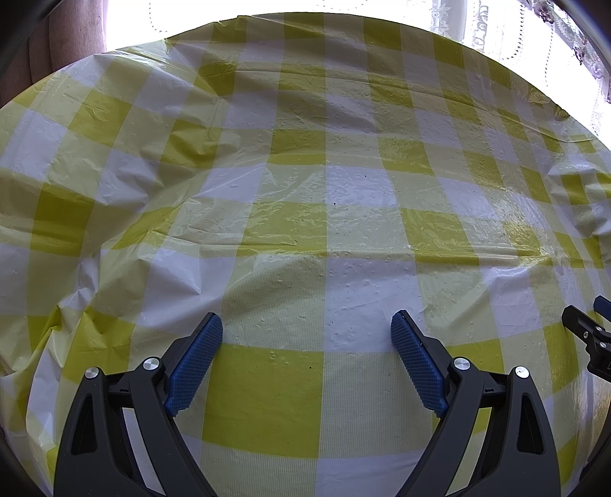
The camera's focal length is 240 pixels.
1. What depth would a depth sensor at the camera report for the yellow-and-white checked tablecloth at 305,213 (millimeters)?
170
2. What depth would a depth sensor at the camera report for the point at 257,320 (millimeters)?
122
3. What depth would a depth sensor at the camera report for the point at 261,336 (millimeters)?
117
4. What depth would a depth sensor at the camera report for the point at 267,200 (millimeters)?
180
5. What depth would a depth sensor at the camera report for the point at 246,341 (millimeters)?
115
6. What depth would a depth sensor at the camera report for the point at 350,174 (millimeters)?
202
